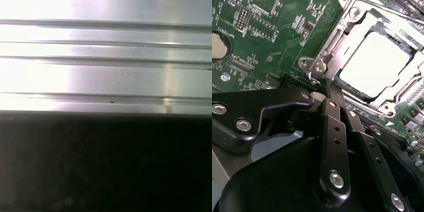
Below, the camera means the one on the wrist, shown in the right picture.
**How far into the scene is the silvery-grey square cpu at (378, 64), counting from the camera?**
Close to 0.138 metres.

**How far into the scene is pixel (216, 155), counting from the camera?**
Close to 0.067 metres.

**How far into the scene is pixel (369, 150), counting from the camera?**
Close to 0.086 metres.

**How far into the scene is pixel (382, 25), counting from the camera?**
Close to 0.126 metres.

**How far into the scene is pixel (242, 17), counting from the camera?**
Close to 0.130 metres.

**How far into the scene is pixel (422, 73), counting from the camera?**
Close to 0.145 metres.

